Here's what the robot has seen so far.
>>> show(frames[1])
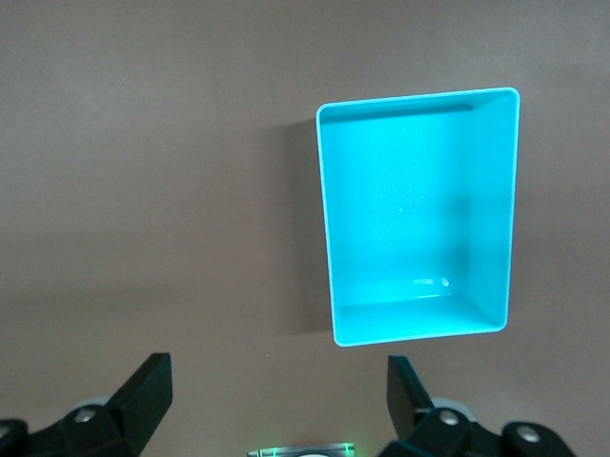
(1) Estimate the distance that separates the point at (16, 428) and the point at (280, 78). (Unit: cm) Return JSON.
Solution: {"estimate_cm": 48.6}
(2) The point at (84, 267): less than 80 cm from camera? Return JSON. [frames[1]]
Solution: {"estimate": true}
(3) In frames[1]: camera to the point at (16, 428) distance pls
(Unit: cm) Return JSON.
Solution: {"estimate_cm": 10.5}
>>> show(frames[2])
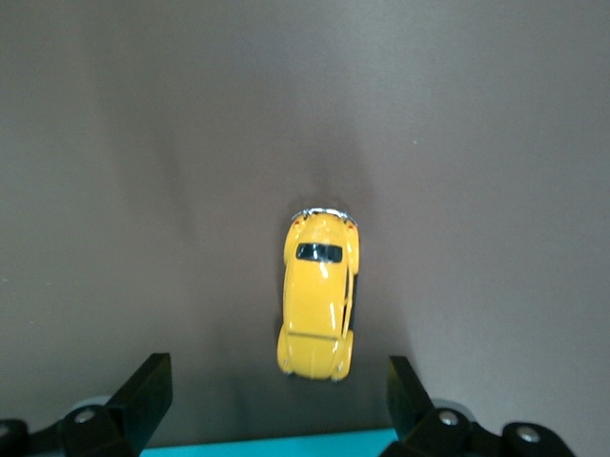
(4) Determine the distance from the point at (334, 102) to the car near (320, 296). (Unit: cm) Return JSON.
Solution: {"estimate_cm": 11.7}
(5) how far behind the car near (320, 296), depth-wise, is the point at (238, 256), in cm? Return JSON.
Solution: {"estimate_cm": 3.8}
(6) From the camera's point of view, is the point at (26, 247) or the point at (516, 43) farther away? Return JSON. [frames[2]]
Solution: {"estimate": "point at (26, 247)"}
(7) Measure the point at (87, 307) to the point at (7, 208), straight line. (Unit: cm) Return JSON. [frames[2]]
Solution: {"estimate_cm": 9.1}
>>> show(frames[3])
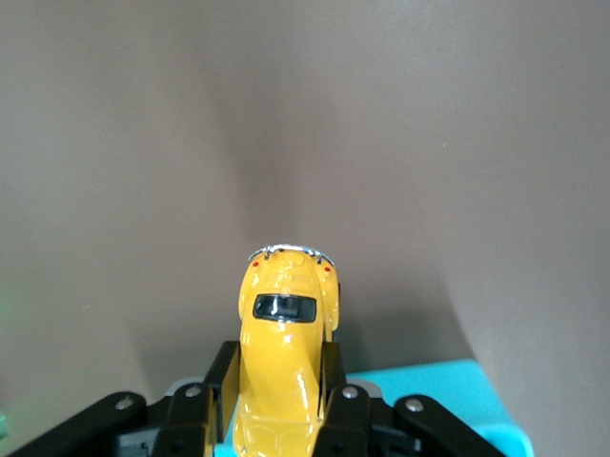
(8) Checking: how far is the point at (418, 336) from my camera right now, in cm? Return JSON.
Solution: {"estimate_cm": 32.5}
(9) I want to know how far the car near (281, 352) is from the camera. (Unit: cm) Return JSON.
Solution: {"estimate_cm": 15.0}
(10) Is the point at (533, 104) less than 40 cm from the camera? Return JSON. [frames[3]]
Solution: {"estimate": true}
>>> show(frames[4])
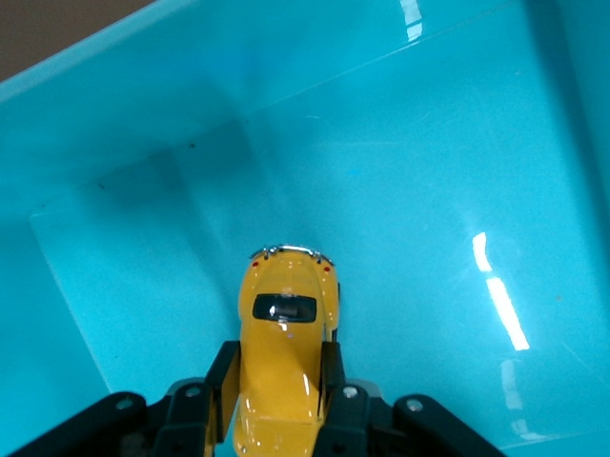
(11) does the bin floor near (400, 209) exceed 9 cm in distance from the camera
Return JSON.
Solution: {"estimate": true}
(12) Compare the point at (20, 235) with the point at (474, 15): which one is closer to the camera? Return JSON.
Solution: {"estimate": "point at (474, 15)"}
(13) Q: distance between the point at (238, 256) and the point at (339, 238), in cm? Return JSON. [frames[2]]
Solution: {"estimate_cm": 7.3}
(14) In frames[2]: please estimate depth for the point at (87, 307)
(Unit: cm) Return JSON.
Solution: {"estimate_cm": 26.4}
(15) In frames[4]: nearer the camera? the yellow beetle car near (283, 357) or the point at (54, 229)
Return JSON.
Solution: {"estimate": "yellow beetle car near (283, 357)"}
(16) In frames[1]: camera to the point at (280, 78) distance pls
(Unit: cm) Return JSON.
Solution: {"estimate_cm": 50.9}
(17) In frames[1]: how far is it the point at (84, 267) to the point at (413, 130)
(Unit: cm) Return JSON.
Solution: {"estimate_cm": 54.1}
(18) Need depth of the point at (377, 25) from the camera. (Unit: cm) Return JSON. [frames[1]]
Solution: {"estimate_cm": 49.5}
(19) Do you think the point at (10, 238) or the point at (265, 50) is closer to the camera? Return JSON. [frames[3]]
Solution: {"estimate": "point at (265, 50)"}
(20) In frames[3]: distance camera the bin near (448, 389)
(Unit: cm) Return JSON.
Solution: {"estimate_cm": 27.4}
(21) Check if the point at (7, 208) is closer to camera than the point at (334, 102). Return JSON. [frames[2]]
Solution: {"estimate": false}
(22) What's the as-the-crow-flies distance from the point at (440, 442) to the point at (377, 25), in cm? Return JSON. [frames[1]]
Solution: {"estimate_cm": 52.4}
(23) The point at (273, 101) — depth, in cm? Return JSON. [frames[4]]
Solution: {"estimate_cm": 18.5}
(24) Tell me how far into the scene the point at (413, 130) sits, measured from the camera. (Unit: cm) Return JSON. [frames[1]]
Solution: {"estimate_cm": 53.3}
